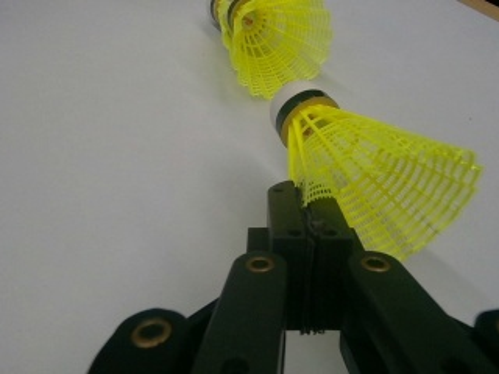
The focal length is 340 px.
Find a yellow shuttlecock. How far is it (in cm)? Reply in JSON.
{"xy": [276, 30], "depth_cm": 22.6}
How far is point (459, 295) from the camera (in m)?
0.149
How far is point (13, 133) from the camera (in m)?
0.174
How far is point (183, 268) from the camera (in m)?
0.141
